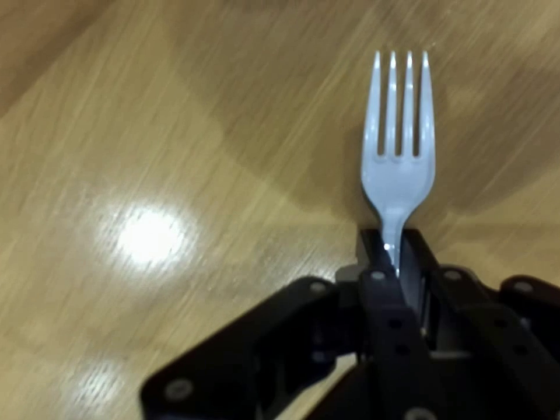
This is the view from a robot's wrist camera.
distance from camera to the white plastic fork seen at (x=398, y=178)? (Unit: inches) 6.3 in
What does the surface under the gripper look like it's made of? It looks like wood with a light brown, glossy finish.
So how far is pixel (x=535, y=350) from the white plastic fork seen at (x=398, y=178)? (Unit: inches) 3.4 in
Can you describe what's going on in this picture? A black gripper reaches in from the bottom of the view and holds a pale fork with its tines pointing away. Beneath it is a shiny, light brown wood-grain surface, with a bright reflection of a light on the left and soft shadows around the fork.
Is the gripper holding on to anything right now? Yes, it has a white fork by the handle between its black jaws.
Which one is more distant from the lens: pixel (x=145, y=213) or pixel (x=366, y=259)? Pixel (x=145, y=213)
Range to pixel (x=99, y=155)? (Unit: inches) 7.0 in
